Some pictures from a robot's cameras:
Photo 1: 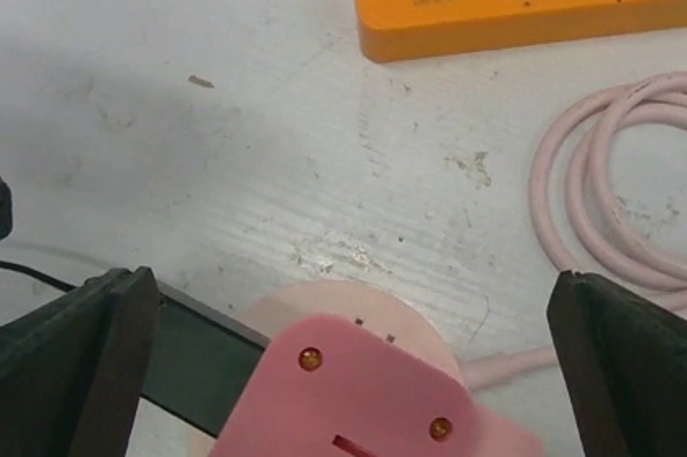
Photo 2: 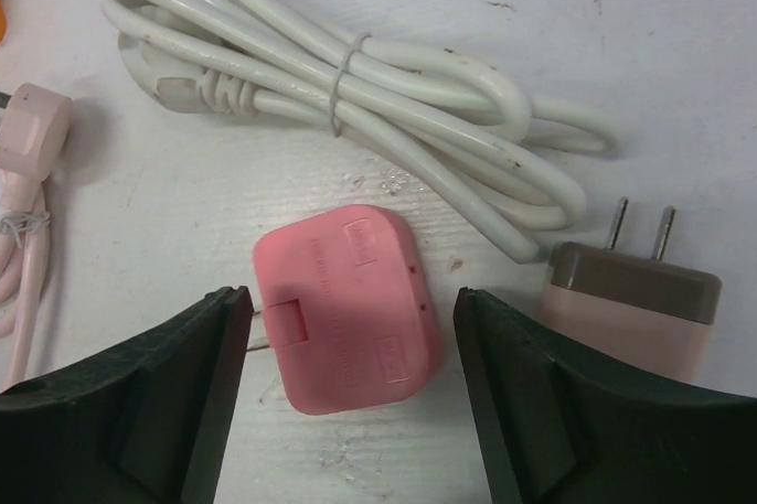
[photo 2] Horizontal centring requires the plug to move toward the left.
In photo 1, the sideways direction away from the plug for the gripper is right.
